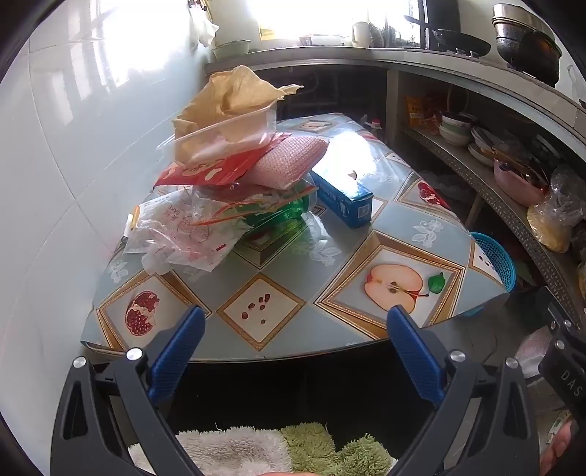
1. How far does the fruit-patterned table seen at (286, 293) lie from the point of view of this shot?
227 mm.
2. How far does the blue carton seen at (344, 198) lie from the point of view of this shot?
263 mm.
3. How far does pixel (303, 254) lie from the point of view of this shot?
261 mm.
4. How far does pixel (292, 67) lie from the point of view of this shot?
987 mm.
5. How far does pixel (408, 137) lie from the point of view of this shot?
1036 mm.
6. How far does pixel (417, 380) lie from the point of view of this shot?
67 mm.
